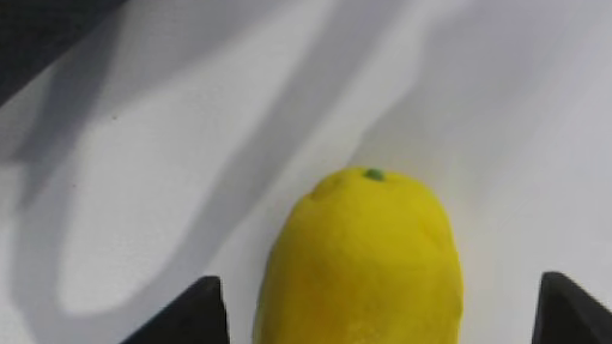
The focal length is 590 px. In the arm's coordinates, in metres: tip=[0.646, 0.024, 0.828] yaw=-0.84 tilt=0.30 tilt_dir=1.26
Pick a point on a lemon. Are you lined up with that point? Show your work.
Lemon: pixel (356, 309)
Spot straight below the gripper: (381, 301)
Gap right in the picture ≈ -0.006 m
Gap up in the picture ≈ -0.002 m
Picture right, in the arm's axes = (cos(yaw), sin(yaw)) = (cos(-0.84), sin(-0.84)) = (0.667, -0.745)
Picture up, in the arm's axes = (-sin(yaw), cos(yaw)) = (0.745, 0.667)
Move = gap right × picture right + gap up × picture up = -0.006 × (0.667, -0.745) + (-0.002) × (0.745, 0.667) = (-0.005, 0.003) m
Target = tip + move = (0.646, 0.024) + (-0.005, 0.003) = (0.641, 0.027) m
Distance to move = √((-0.005)² + 0.003²) = 0.006 m
Lined up (within 0.02 m)? 0.006 < 0.02, so yes
